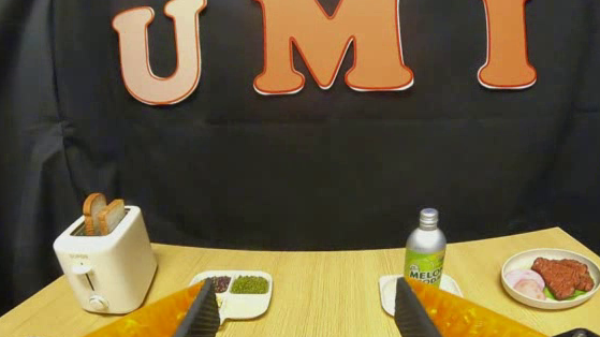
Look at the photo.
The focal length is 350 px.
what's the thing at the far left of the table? that's a white toaster with bread sticking out of the top.
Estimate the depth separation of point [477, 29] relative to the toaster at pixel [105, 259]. 19.1 centimetres
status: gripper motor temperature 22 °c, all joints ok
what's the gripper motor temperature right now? 22 °c
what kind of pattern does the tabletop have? it has a light wood grain pattern.
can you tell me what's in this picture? a wooden table holds a toaster with bread, a divided dish, a bottle on a small plate and a bowl of meat, with big orange letters on a black backdrop behind and orange gripper fingers in front.
